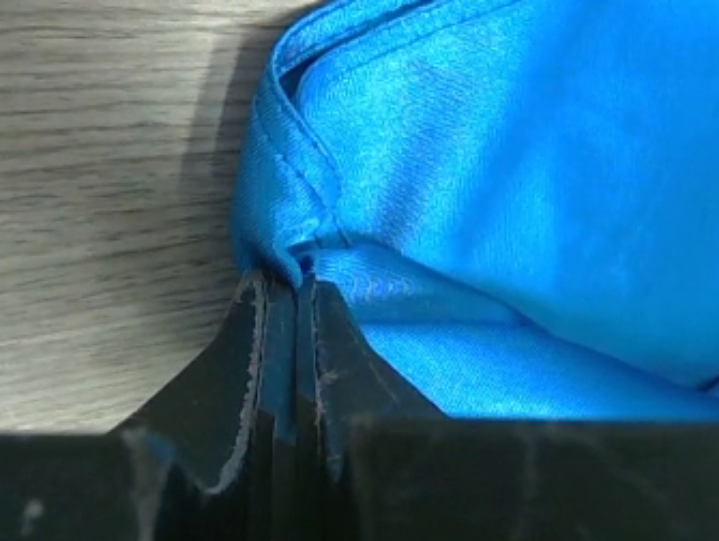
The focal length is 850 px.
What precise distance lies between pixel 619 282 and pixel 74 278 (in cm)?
13.6

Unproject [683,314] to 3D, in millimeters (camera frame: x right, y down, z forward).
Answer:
(88, 12, 236)

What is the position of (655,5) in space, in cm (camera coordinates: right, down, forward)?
(6.1, -5.5, 17.3)

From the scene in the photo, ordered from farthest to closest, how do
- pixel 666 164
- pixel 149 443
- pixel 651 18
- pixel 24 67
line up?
pixel 666 164 > pixel 651 18 > pixel 24 67 > pixel 149 443

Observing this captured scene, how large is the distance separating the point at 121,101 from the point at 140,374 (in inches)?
2.19

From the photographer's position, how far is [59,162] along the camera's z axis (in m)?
0.130

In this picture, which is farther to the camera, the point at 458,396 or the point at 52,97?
the point at 458,396

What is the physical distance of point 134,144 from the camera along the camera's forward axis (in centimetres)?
13.5

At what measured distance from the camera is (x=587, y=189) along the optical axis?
0.636 ft

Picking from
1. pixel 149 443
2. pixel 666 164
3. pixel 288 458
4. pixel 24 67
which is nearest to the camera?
pixel 149 443

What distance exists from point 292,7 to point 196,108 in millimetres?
23

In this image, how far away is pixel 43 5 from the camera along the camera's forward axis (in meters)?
0.116

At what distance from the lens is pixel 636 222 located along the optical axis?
8.20 inches

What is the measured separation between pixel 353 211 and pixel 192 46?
0.048 metres

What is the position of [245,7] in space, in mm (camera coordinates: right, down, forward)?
(-18, -42, 131)

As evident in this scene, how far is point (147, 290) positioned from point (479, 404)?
0.079 meters

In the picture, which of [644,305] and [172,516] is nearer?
[172,516]

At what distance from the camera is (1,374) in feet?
0.479

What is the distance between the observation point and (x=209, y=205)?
0.148 m

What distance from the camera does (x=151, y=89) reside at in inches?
5.15

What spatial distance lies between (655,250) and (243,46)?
129 mm

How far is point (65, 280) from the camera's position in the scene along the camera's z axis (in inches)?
5.59

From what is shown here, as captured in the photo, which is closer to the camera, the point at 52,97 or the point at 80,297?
the point at 52,97
